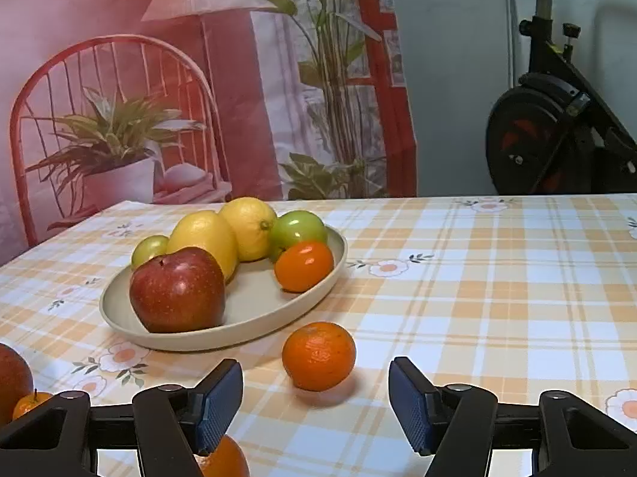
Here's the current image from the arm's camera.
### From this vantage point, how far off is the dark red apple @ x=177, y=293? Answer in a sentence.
The z-distance from the camera to the dark red apple @ x=177, y=293 is 25.2 cm.

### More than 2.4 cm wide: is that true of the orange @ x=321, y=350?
yes

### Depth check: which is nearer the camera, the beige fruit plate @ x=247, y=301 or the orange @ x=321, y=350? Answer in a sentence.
Between the beige fruit plate @ x=247, y=301 and the orange @ x=321, y=350, the one closer to the camera is the orange.

